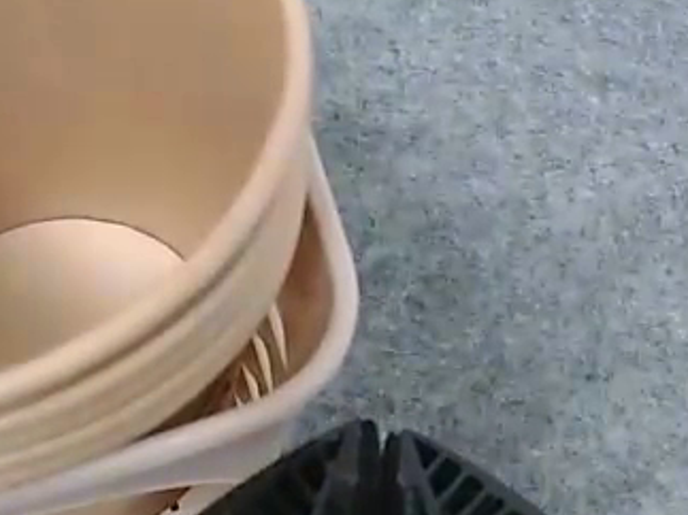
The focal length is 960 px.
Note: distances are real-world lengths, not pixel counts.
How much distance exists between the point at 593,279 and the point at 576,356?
0.094ft

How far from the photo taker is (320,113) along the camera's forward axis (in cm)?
32.5

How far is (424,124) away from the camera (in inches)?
12.97

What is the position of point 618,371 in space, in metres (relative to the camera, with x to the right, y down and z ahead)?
(0.087, 0.036, 0.299)

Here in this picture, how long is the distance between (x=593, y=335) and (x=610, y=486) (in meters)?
0.049

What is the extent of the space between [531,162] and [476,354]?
0.248 ft

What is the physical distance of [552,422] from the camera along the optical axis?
28.8 cm

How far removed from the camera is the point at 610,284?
313 mm

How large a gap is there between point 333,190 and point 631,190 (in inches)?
4.13

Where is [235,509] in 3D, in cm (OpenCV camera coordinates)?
(-1.2, 2.9, 11.2)

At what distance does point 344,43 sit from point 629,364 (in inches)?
5.77

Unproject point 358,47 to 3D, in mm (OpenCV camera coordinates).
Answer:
(5, -73, 339)

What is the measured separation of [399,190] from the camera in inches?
12.47

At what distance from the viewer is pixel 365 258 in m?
0.304

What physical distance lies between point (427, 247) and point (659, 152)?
0.098 meters

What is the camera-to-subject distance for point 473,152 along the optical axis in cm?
32.8

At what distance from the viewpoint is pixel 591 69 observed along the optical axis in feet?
1.155

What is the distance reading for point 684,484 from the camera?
0.285 m
